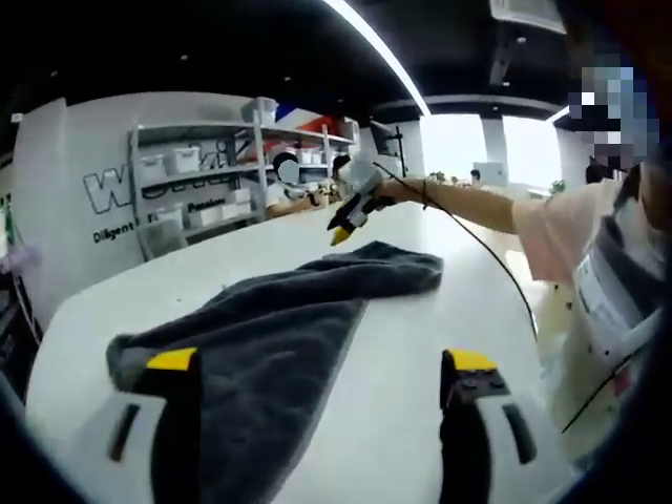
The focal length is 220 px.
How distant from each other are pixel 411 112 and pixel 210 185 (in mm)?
5302

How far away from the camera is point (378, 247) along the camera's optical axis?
50.9 cm

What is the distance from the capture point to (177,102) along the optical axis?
72.71 inches

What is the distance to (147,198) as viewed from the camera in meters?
1.788

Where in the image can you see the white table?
(420, 315)

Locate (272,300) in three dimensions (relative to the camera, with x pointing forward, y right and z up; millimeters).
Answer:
(313, -84, -72)

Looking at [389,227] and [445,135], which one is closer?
[389,227]

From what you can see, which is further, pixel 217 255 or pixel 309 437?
pixel 217 255

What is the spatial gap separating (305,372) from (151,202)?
104.97 inches

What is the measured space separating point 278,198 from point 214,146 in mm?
1782

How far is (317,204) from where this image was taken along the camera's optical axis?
1491 millimetres

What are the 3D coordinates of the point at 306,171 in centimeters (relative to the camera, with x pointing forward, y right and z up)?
(400.3, -44.7, 152.7)

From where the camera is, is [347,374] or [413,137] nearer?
[347,374]

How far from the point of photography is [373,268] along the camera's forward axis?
33.9cm

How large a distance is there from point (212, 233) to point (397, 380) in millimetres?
2821

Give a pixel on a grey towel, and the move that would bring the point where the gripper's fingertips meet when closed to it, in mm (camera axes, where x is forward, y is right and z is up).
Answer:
(284, 326), offset (141, -55, -44)

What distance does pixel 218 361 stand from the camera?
0.196m

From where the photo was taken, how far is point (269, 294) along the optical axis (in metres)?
0.316

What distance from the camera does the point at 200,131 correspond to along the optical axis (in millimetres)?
1939
